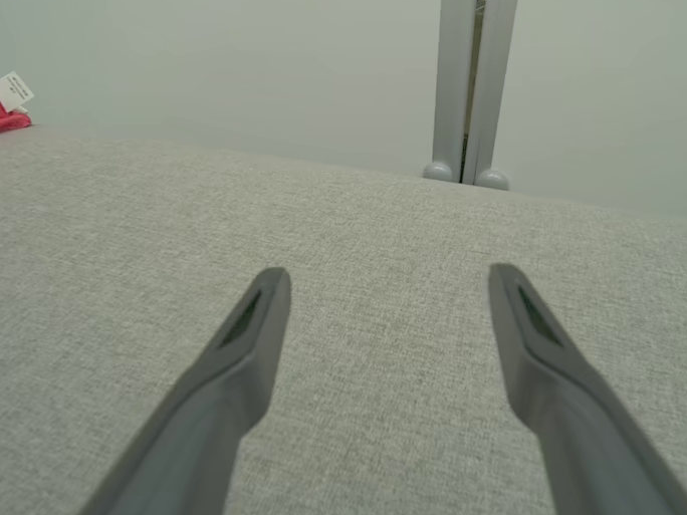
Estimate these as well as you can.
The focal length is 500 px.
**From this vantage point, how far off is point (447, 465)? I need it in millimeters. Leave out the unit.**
151

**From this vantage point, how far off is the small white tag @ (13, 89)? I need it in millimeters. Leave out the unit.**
434

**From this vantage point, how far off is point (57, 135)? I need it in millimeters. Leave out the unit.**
414

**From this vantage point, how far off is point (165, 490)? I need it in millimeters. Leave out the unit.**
66

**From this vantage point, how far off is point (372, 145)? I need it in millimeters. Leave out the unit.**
643

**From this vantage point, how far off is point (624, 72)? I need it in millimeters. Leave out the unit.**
482

